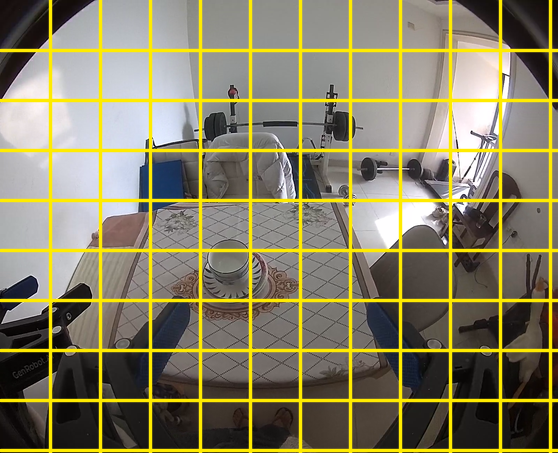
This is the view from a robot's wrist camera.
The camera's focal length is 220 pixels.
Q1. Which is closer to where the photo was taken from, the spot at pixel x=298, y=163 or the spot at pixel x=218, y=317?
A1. The spot at pixel x=218, y=317.

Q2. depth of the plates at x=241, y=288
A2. 60.8 cm or so.

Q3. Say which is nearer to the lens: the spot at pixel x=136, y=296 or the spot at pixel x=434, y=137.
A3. The spot at pixel x=136, y=296, I think.

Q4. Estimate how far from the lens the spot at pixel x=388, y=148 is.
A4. About 245.0 cm from the camera.

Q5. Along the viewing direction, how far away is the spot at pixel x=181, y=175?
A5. Depth: 130.2 cm.

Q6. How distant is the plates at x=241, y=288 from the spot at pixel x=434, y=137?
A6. Approximately 313.0 cm.

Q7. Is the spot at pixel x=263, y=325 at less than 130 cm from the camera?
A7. yes

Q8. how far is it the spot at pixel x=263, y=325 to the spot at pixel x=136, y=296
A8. Estimated: 44.3 cm.

